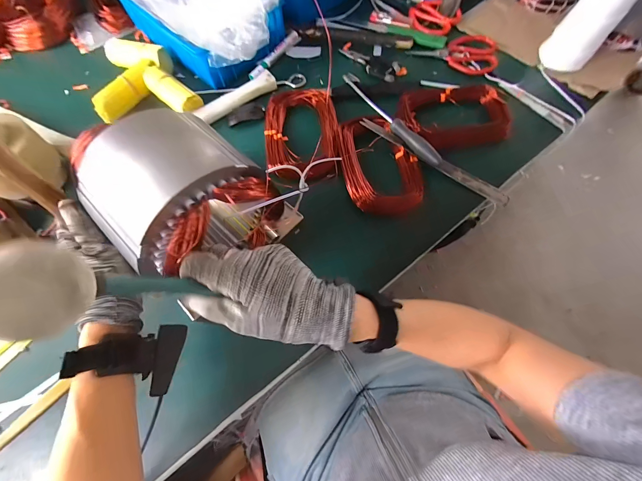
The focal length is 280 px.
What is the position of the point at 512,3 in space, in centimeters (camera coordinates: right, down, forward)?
(37.2, -46.1, 54.0)

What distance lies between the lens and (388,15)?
1.825ft

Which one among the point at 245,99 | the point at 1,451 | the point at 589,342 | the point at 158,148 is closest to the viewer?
the point at 158,148

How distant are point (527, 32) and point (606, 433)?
0.668m

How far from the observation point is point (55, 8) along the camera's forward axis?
0.592 m

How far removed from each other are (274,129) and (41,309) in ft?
1.319

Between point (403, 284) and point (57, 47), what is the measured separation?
3.751 feet

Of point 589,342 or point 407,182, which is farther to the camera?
point 589,342

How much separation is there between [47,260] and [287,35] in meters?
0.582

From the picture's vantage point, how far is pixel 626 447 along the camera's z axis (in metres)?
0.174

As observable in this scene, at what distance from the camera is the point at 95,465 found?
0.712 ft

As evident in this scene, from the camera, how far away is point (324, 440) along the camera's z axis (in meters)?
0.438

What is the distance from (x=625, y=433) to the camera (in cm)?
17.6

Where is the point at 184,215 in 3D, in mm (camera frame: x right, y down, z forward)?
(-112, -21, 228)

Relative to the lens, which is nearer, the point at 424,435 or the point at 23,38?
the point at 424,435

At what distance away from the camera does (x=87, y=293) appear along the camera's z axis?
141 mm

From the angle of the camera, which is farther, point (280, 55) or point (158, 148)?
point (280, 55)

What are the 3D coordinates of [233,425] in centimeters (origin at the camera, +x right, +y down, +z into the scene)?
(-28.6, 60.6, 91.0)

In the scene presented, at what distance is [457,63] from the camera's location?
0.505 m

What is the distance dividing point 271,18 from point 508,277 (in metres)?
1.141

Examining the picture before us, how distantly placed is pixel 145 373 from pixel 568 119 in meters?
0.700

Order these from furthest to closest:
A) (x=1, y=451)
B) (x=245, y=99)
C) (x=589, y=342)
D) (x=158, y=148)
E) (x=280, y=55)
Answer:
(x=589, y=342), (x=280, y=55), (x=245, y=99), (x=1, y=451), (x=158, y=148)

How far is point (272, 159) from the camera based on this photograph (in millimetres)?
444
